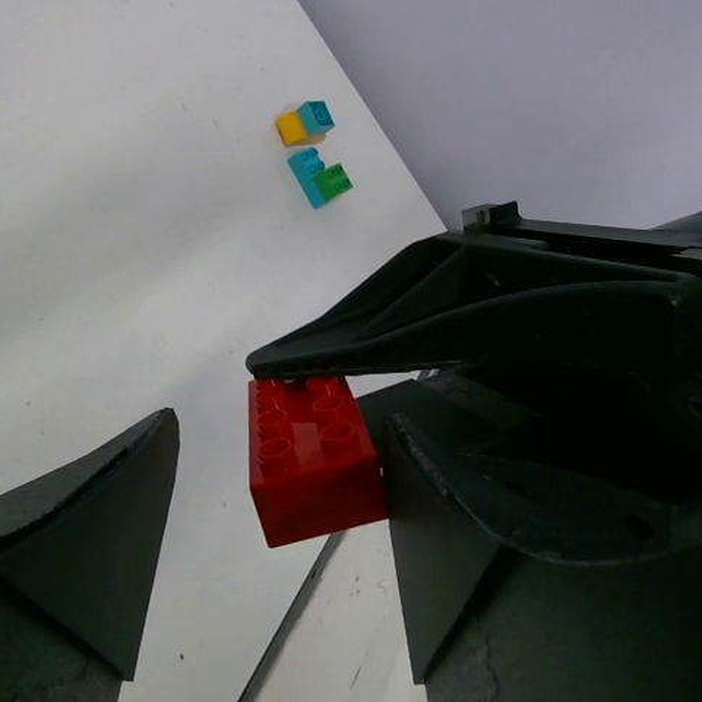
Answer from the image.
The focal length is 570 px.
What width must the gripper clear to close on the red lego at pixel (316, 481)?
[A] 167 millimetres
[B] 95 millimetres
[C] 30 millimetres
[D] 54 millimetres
[C] 30 millimetres
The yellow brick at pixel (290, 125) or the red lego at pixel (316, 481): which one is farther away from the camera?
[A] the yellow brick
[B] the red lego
[A] the yellow brick
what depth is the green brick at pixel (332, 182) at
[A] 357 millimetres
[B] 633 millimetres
[B] 633 millimetres
